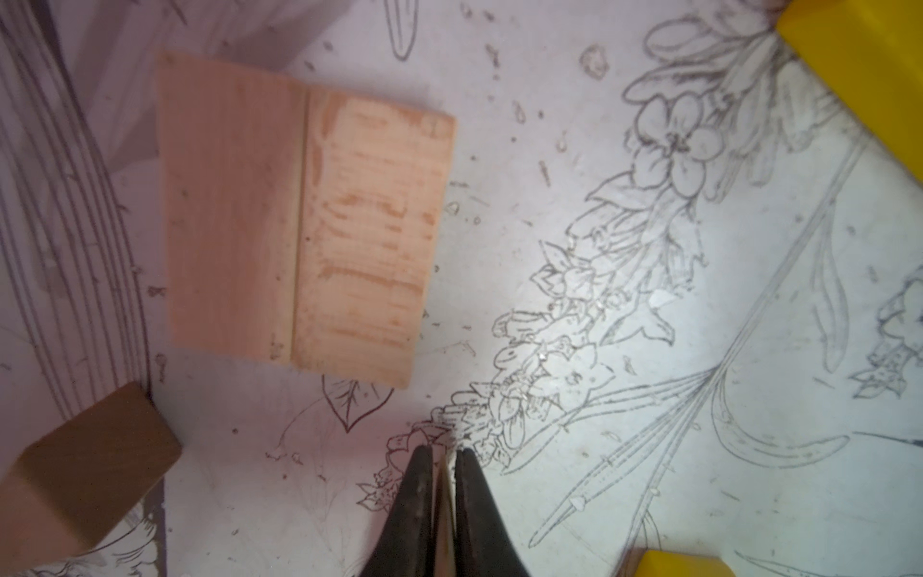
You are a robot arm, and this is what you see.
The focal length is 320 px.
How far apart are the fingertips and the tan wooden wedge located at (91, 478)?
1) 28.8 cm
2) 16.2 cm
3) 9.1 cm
3
